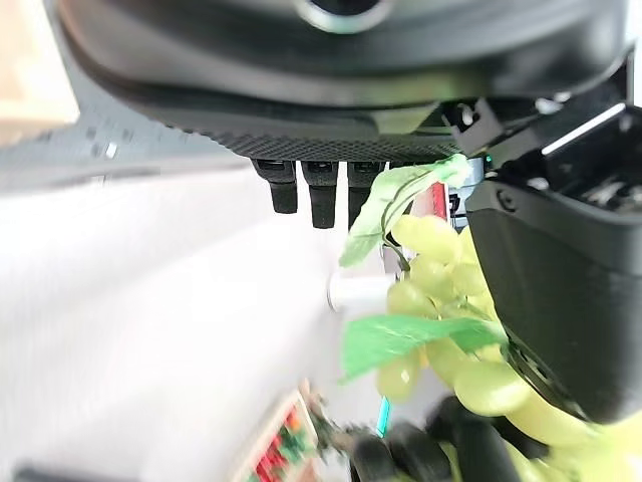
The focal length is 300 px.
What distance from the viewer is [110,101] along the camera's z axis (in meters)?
0.328

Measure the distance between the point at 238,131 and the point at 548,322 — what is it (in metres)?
0.079

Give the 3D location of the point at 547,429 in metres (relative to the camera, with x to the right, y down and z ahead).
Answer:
(0.078, 0.066, 0.113)

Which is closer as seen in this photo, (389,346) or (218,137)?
(218,137)

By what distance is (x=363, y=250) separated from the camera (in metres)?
0.143

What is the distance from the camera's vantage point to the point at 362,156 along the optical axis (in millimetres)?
86

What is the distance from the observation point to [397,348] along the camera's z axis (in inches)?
4.98

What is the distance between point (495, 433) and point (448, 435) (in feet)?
0.061

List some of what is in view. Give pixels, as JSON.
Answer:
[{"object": "grapes", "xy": [441, 298]}]

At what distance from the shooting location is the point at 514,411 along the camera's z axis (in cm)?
11.7

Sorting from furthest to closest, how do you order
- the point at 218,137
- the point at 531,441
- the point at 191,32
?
the point at 531,441
the point at 218,137
the point at 191,32

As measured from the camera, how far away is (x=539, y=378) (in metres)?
0.091

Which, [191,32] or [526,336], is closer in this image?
[191,32]

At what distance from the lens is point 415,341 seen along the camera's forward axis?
12.5cm

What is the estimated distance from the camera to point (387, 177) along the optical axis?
0.115 meters

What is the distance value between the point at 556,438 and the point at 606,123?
117 millimetres

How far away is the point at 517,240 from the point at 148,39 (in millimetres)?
74

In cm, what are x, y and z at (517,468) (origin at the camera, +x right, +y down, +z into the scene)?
(6.9, 8.3, 11.6)
